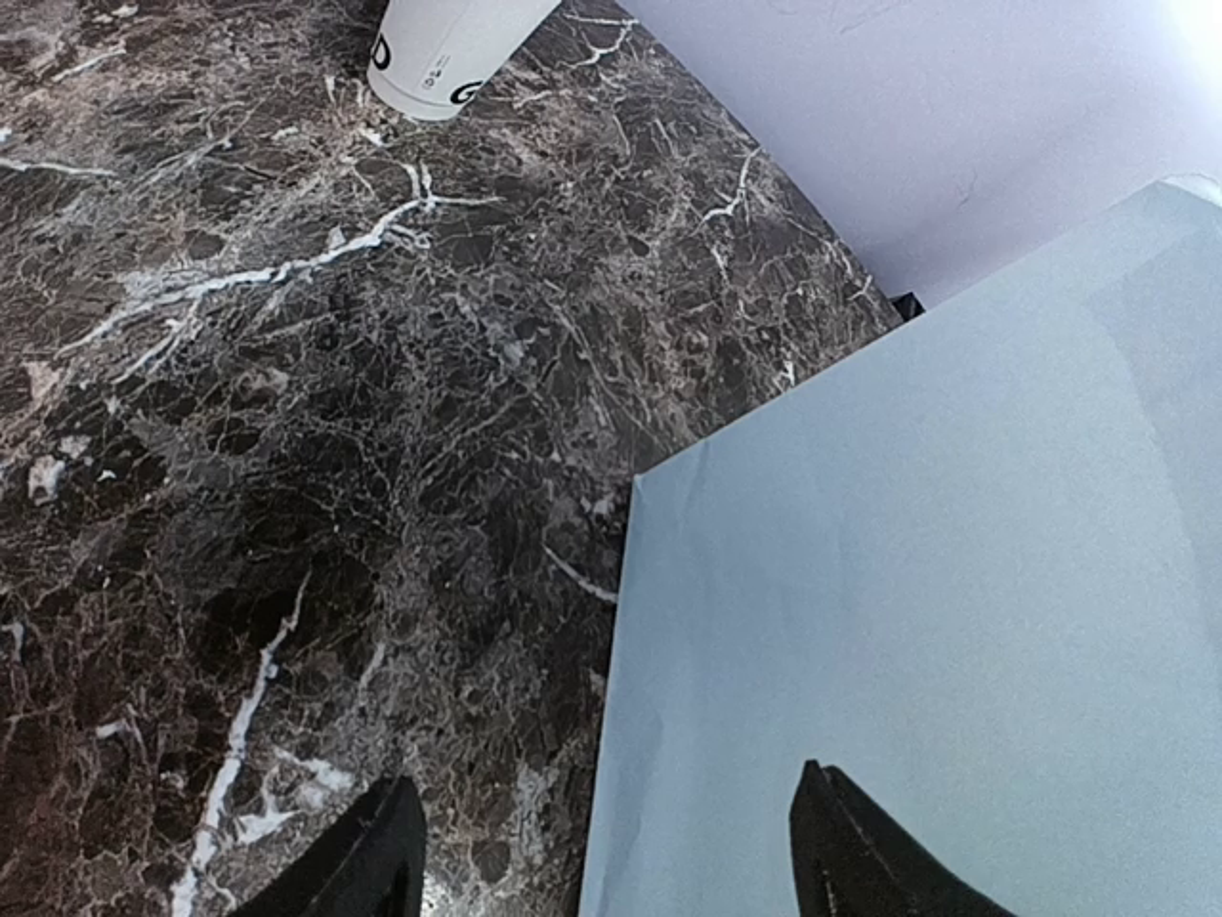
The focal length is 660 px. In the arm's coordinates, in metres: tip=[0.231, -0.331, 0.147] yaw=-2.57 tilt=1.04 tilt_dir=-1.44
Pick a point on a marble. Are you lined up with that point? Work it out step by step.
Marble: at (350, 363)
Where the gripper would land if lowered straight down: (368, 780)
Offset right in the image ≈ -0.029 m
Offset up in the image ≈ 0.152 m
Image right, in the arm's axes = (cos(yaw), sin(yaw)) = (cos(-2.57), sin(-2.57)) = (-0.841, -0.541)
Image up, in the arm's axes = (-sin(yaw), cos(yaw)) = (0.541, -0.841)
Move = offset right * image right + offset up * image up = -0.029 * (-0.841, -0.541) + 0.152 * (0.541, -0.841) = (0.107, -0.112) m
Goal = tip + move = (0.231, -0.331) + (0.107, -0.112) = (0.338, -0.443) m
Distance to move = sqrt(0.107^2 + (-0.112)^2) = 0.155 m
Lined up (within 0.02 m)? 0.155 >= 0.02, so no
